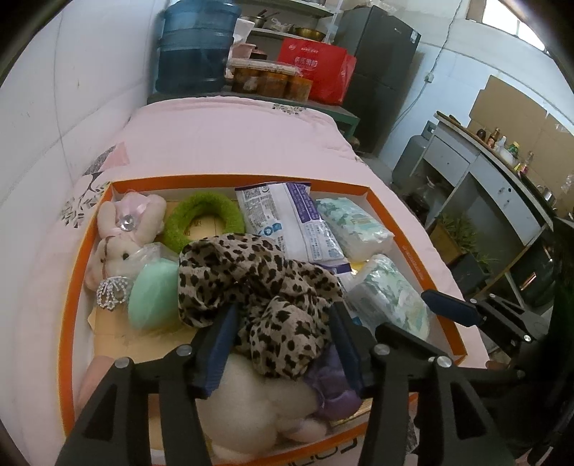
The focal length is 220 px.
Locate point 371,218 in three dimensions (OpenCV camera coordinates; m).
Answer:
(0.085, -0.030, 0.202)

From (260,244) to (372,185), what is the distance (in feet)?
1.01

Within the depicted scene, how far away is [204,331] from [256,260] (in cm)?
4.3

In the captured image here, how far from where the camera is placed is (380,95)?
4.819 ft

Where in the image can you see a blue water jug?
[194, 47]

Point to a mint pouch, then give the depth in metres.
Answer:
(154, 294), 0.104 metres

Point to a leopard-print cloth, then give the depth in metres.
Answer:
[251, 276], 0.104 metres

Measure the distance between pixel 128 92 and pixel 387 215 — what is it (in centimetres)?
62.3

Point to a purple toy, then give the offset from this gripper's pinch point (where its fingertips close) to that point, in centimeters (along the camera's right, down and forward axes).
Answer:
(330, 380), offset (2.3, 2.9, -3.7)

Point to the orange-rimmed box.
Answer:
(72, 288)

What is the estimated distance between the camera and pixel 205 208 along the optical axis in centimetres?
18.9

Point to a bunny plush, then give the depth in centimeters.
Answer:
(118,237), 12.3 centimeters

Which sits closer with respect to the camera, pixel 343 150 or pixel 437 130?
pixel 343 150

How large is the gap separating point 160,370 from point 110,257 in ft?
0.31

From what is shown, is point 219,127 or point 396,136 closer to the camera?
point 219,127

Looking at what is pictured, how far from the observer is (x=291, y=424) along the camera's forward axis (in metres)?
0.09

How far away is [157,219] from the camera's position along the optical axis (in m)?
0.15

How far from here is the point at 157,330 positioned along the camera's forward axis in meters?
0.12

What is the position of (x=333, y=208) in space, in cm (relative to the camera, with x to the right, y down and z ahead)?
(4.6, -3.9, 20.0)

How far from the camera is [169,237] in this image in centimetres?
15.4

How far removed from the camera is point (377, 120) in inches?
67.02

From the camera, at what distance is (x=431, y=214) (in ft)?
3.84

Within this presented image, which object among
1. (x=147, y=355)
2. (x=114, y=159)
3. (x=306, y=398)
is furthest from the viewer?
(x=114, y=159)
